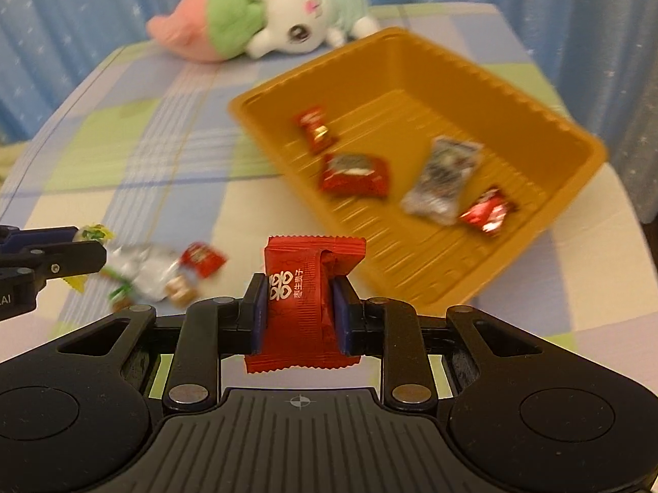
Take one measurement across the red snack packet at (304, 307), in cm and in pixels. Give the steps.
Real size ≈ 4.9 cm
Edges: (301, 366), (309, 236)
Size in the image = √((309 - 301)² + (366 - 236)²) = 130 px
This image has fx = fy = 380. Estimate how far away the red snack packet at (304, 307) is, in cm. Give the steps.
Distance from the camera = focal length × real size / size in the image = 380 × 4.9 / 130 = 14.3 cm
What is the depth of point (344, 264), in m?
0.146
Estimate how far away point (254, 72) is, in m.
0.524
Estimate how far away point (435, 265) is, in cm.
27.3
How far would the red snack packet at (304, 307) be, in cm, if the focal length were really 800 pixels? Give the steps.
Distance from the camera = focal length × real size / size in the image = 800 × 4.9 / 130 = 30.2 cm
